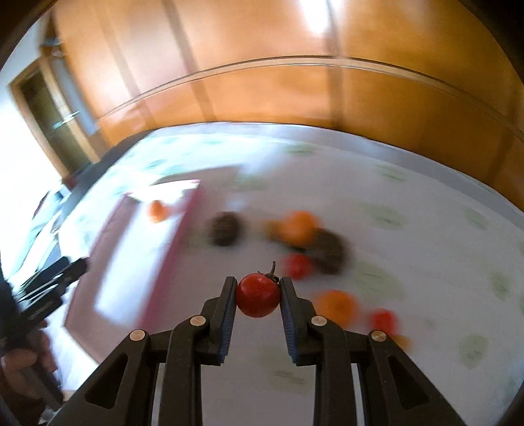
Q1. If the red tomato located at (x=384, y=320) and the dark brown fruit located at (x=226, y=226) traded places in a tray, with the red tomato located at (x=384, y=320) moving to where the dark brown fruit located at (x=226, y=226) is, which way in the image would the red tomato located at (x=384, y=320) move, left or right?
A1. Left

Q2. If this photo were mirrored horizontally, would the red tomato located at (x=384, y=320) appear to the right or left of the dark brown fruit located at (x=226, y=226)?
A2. Left

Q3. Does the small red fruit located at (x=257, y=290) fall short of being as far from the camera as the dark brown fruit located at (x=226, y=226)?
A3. Yes

